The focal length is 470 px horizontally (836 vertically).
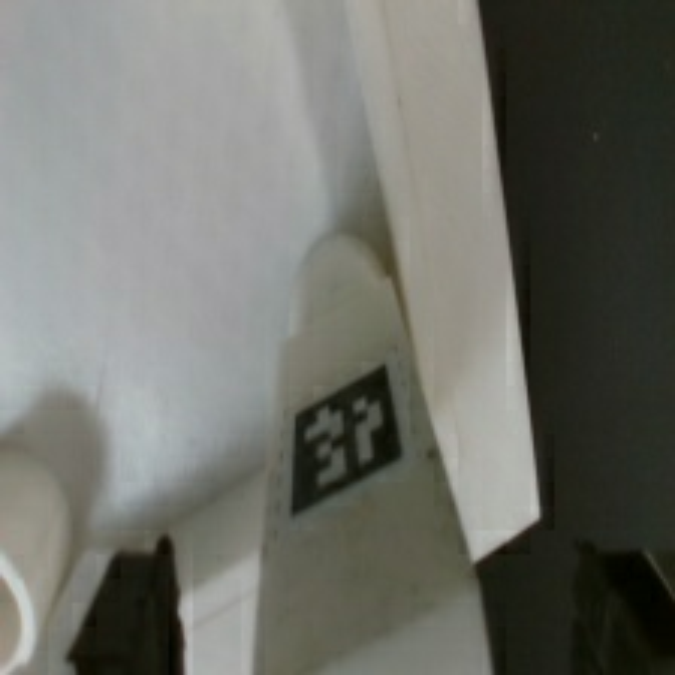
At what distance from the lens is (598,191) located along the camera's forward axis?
156mm

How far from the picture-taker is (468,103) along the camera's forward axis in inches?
4.55

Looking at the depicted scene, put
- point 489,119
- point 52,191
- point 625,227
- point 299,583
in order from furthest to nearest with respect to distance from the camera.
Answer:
point 625,227 → point 52,191 → point 489,119 → point 299,583

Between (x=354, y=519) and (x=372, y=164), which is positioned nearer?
(x=354, y=519)

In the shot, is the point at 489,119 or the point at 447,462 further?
the point at 447,462

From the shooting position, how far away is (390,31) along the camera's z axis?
0.11m

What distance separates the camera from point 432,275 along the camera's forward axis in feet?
0.41

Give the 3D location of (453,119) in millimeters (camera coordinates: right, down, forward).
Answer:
(27, -29, 116)

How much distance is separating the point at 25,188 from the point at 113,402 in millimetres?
43

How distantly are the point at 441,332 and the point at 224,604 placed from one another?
0.262ft

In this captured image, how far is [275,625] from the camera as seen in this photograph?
0.227 ft

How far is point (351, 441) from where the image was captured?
8.9 cm

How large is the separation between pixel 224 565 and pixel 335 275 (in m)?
0.06

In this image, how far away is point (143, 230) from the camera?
0.14 m

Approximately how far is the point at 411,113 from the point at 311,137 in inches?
1.41

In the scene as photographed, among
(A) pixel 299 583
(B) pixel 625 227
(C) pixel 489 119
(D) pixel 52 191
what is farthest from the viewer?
(B) pixel 625 227

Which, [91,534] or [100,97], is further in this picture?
[91,534]

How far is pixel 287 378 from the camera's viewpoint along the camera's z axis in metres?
0.11

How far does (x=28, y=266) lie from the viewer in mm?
143

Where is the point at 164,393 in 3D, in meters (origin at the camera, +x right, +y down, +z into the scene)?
(-0.058, 0.011, 0.155)

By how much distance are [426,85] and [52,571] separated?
0.471ft

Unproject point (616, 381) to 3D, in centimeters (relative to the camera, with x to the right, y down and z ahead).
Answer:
(9.9, 1.0, 17.3)
